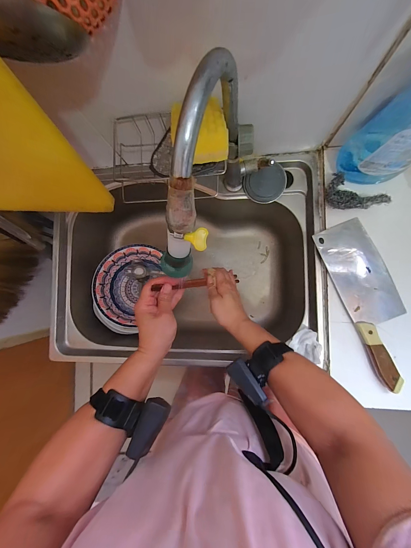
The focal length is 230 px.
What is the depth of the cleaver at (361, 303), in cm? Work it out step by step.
Edge pixels: (326, 228), (401, 388)
Physical size: about 31.9 cm
Size in the image = sqrt((401 - 326)^2 + (388 - 228)^2) = 177 px
Distance = focal length * physical size / size in the image = 230 * 31.9 / 177 = 41.5 cm
